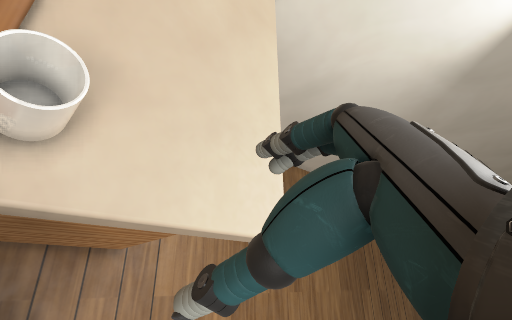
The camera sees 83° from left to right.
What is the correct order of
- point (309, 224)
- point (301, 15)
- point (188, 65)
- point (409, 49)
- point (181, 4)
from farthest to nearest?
point (409, 49) > point (301, 15) > point (181, 4) > point (188, 65) > point (309, 224)

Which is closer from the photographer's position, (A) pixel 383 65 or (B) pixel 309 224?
(B) pixel 309 224

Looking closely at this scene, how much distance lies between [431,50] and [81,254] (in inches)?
61.06

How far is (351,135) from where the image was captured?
9.3 centimetres

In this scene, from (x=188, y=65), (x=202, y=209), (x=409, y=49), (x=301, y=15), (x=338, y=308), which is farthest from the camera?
(x=338, y=308)

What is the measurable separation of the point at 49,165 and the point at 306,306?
1814 mm

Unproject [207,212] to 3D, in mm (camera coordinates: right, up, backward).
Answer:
(-79, -86, -468)

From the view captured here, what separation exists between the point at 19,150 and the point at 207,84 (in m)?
0.318

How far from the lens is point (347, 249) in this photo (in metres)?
0.078

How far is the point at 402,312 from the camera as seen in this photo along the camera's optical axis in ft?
8.402

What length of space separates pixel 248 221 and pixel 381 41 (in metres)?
0.901

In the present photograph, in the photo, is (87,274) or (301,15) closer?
(301,15)

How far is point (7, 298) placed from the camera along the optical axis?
3.060ft

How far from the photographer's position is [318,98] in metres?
1.377

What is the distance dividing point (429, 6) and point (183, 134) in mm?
927

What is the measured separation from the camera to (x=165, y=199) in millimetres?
427

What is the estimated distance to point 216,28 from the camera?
0.625 meters

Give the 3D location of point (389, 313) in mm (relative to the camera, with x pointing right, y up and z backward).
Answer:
(1122, -1290, -2415)

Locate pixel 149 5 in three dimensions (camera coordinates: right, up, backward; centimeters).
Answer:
(-19.3, 27.9, -52.0)

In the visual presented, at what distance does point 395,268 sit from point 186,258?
1437 mm

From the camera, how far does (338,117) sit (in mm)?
111

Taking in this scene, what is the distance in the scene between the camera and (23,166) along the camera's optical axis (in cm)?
32.5

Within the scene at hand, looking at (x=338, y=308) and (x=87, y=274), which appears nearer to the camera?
(x=87, y=274)
